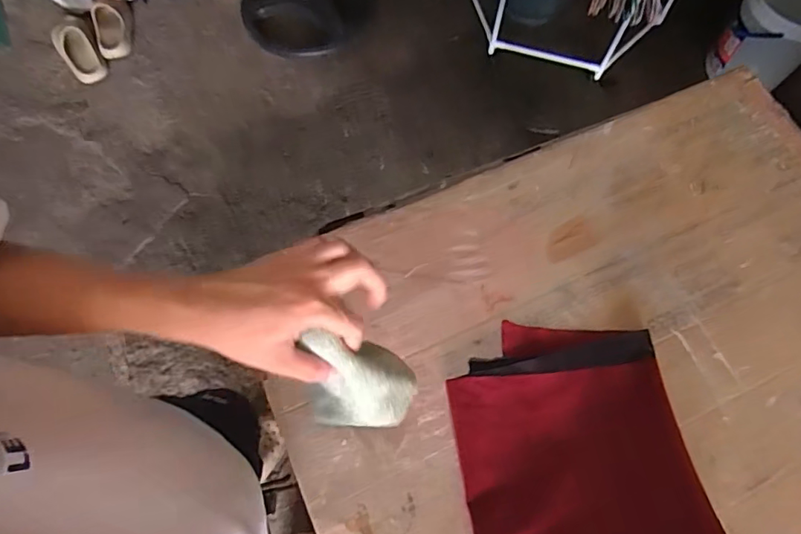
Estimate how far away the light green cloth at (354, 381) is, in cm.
46.4
